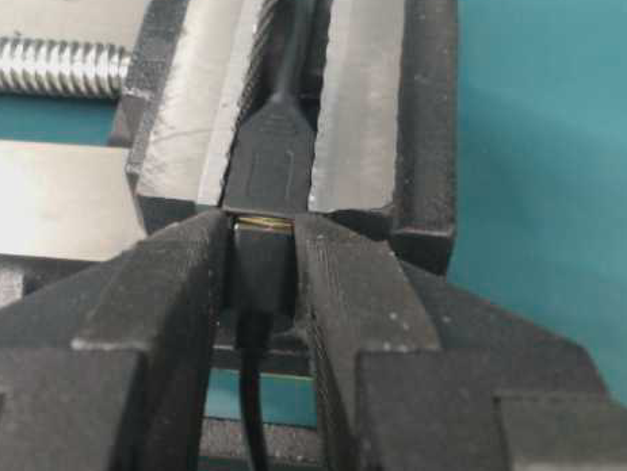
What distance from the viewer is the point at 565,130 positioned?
0.258m

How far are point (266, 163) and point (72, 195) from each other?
0.056 metres

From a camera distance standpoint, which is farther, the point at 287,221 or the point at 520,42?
the point at 520,42

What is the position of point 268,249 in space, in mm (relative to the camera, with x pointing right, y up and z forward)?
(-9, -3, 174)

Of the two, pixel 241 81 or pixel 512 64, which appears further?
pixel 512 64

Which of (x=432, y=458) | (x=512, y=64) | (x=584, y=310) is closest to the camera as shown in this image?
(x=432, y=458)

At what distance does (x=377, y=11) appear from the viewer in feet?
0.687

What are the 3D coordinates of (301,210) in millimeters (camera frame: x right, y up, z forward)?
(-2, 5, 176)

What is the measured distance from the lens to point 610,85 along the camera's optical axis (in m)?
0.271

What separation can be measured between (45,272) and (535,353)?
138 millimetres

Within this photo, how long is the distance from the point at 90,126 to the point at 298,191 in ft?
0.339

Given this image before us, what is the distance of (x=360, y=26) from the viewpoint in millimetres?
206

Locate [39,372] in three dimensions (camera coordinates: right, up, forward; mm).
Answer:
(-28, -14, 89)

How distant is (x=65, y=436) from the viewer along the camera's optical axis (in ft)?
0.262

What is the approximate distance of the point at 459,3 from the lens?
29.7 centimetres

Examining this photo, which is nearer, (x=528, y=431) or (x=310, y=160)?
(x=528, y=431)

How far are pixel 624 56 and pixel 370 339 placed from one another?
214 millimetres

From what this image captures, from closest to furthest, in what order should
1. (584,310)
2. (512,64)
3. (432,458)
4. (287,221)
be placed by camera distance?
(432,458)
(287,221)
(584,310)
(512,64)

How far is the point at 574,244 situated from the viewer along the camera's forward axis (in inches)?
9.07

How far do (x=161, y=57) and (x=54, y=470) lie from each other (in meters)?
0.148

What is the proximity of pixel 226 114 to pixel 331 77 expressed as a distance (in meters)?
0.025

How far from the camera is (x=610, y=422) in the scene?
0.269 ft

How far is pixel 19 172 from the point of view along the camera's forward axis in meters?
0.216
